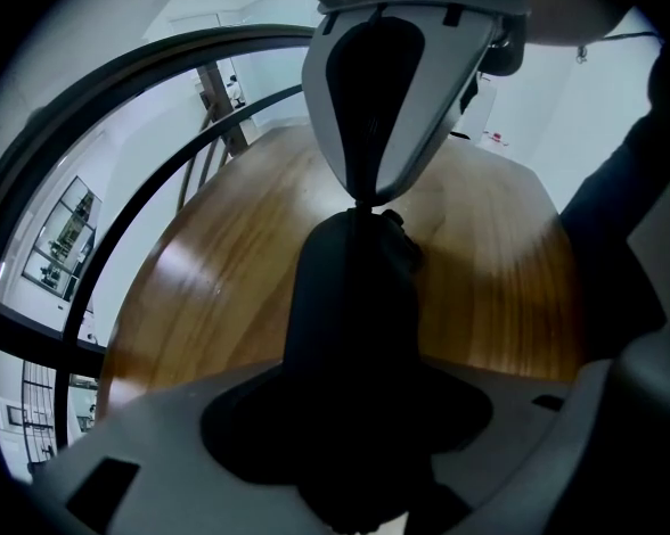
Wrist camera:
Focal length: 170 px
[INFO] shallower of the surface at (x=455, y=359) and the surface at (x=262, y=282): surface at (x=455, y=359)
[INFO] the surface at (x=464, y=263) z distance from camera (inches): 5
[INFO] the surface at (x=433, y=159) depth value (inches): 8
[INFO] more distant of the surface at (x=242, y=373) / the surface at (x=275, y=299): surface at (x=275, y=299)
